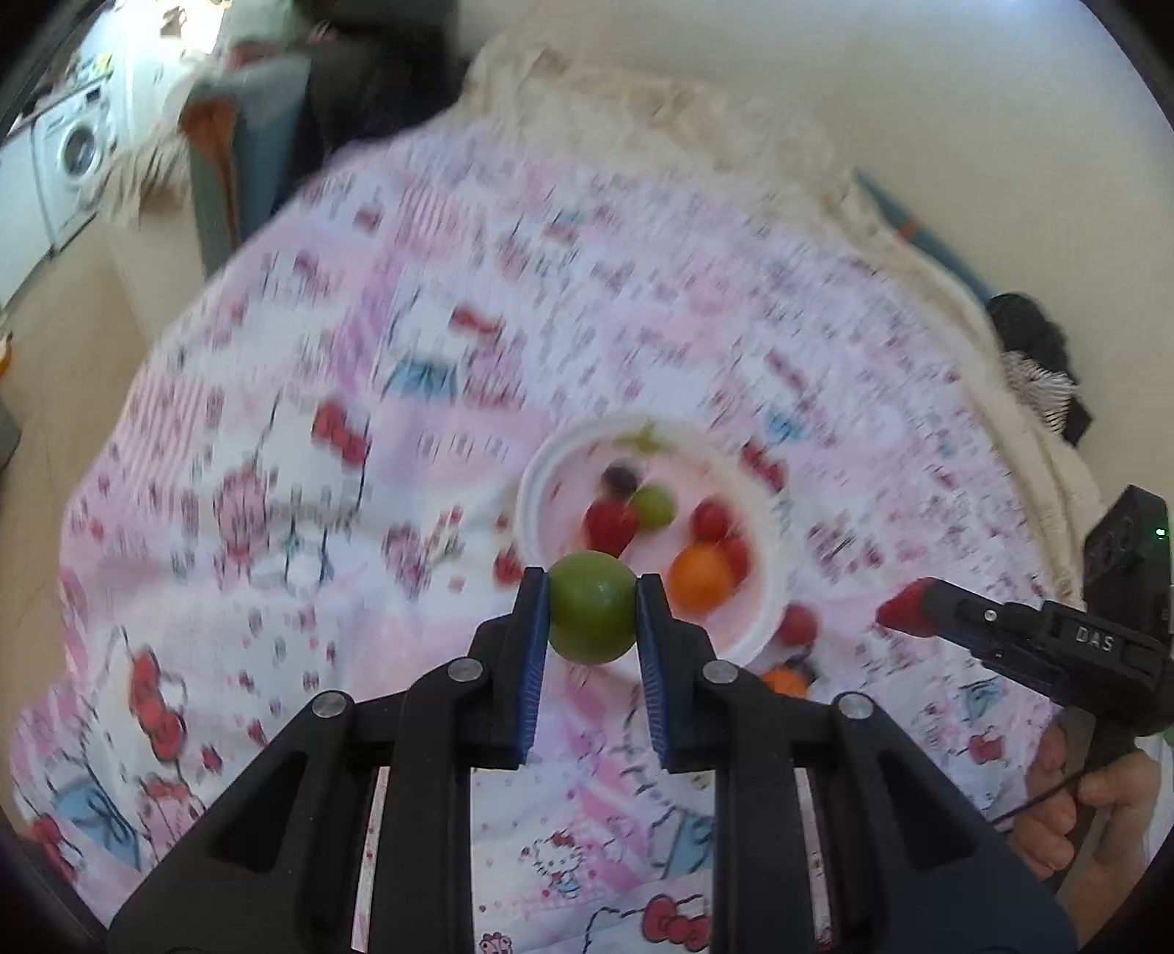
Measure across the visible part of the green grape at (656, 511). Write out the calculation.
Actual size ≈ 3.2 cm
Edge pixels: (645, 485), (663, 528)
Size in pixels = √((663 - 645)² + (528 - 485)²) = 47 px
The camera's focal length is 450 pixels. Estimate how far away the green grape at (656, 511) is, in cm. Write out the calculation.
Depth = focal length × actual size / size in pixels = 450 × 3.2 / 47 = 30.6 cm
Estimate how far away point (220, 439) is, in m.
0.21
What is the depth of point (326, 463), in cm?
23.6
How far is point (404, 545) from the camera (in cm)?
25.1
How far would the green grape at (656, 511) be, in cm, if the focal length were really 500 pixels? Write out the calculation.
Depth = focal length × actual size / size in pixels = 500 × 3.2 / 47 = 34.0 cm
